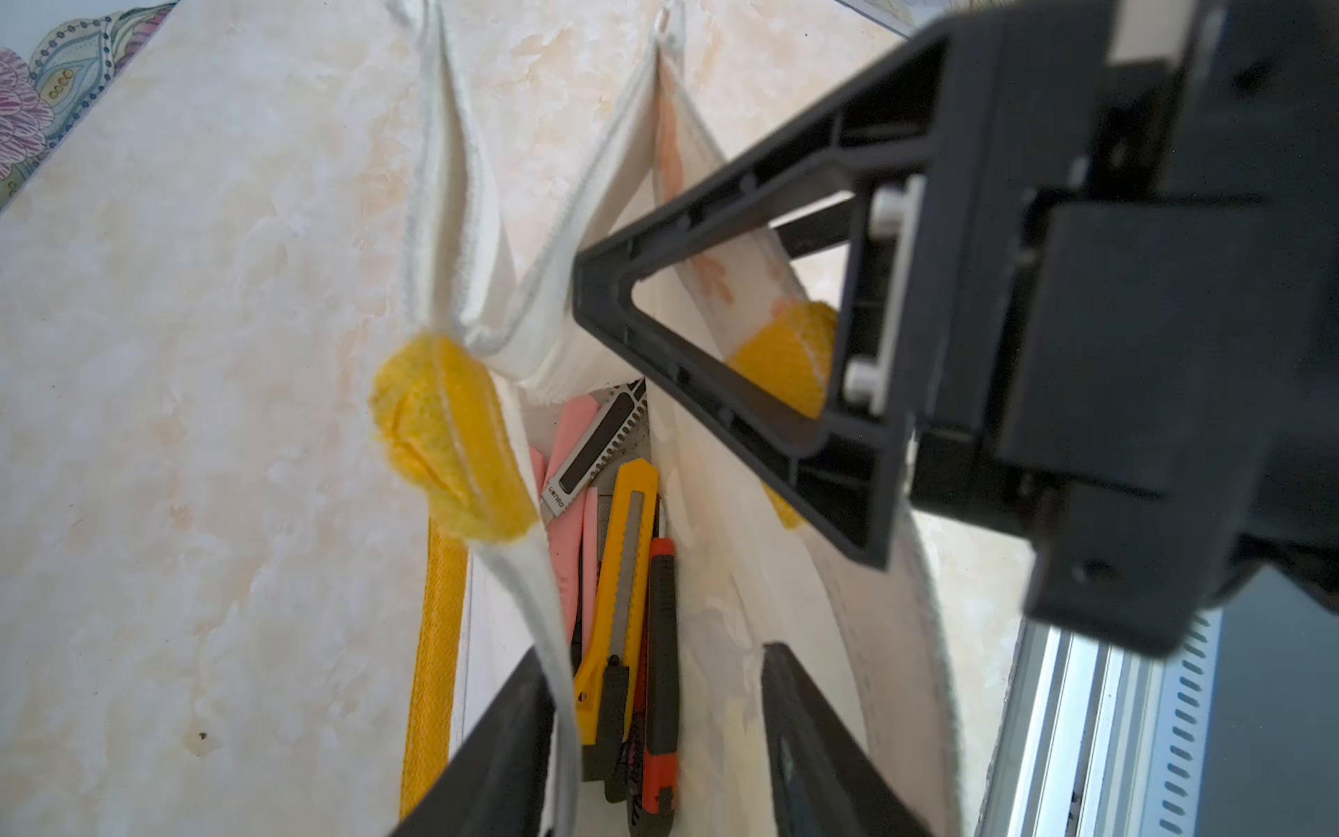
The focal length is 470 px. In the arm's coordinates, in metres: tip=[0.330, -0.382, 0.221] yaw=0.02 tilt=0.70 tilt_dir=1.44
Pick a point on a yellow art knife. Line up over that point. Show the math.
Yellow art knife: at (625, 572)
Spot straight below the gripper: (626, 577)
Gap right in the picture: about 0.000 m
Gap up in the picture: about 0.002 m
Picture right, in the arm's axes = (cos(yaw), sin(yaw)) = (cos(0.02), sin(0.02)) = (1.000, 0.020)
Picture up, in the arm's axes = (-sin(yaw), cos(yaw)) = (-0.020, 1.000)
Move = gap right * picture right + gap up * picture up = 0.000 * (1.000, 0.020) + 0.002 * (-0.020, 1.000) = (0.000, 0.002) m
New position = tip + move = (0.330, -0.382) + (0.000, 0.002) = (0.330, -0.380) m
Length of the move = sqrt(0.000^2 + 0.002^2) = 0.002 m
Lined up already (within 0.02 m)? 0.002 < 0.02, so yes
